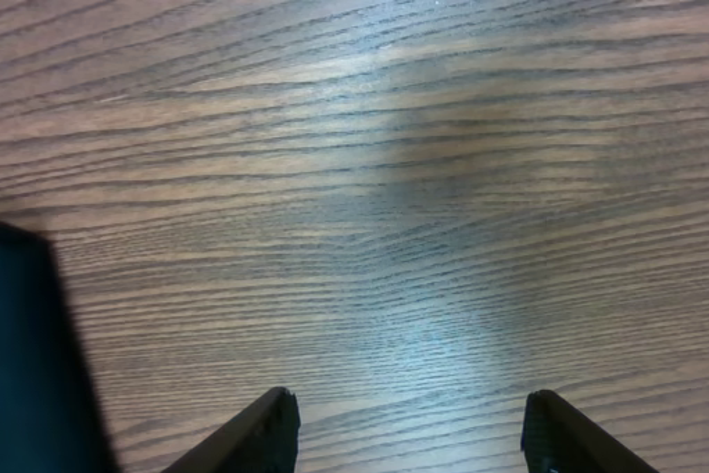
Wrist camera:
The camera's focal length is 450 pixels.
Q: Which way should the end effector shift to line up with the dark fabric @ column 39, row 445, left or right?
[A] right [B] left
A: [B] left
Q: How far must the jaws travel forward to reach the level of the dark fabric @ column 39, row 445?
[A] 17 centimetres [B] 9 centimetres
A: [B] 9 centimetres
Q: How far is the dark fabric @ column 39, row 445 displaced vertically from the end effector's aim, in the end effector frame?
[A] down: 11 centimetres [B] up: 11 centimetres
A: [A] down: 11 centimetres
